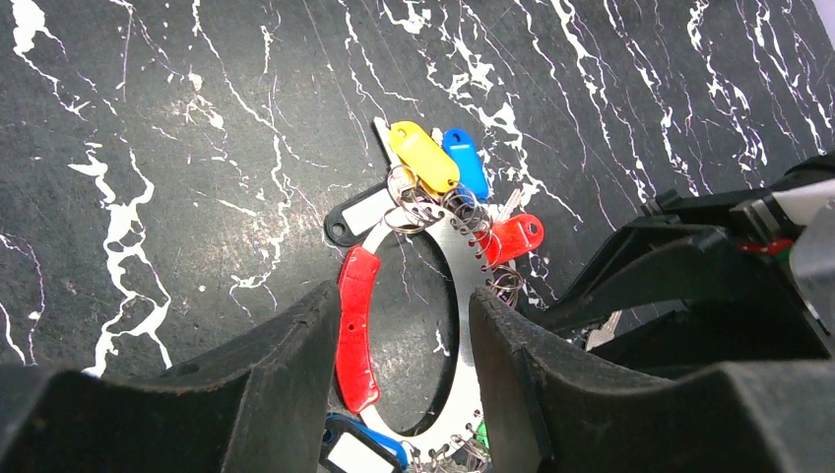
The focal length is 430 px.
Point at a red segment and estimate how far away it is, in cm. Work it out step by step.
Location: (354, 374)
Endpoints: (357, 413), (358, 245)
Apparent size = √((358 − 357)² + (413 − 245)²) = 168 px
Physical size ≈ 8.2 cm
Depth = focal length × physical size ÷ apparent size = 430 × 8.2 ÷ 168 = 21.0 cm
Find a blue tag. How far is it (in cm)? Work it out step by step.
Location: (459, 147)
Endpoints: (450, 129), (486, 200)
Apparent size = √((486 − 450)² + (200 − 129)²) = 80 px
Physical size ≈ 4.8 cm
Depth = focal length × physical size ÷ apparent size = 430 × 4.8 ÷ 80 = 25.8 cm
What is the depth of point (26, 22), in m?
0.183
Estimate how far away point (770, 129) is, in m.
0.404
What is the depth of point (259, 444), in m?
0.070
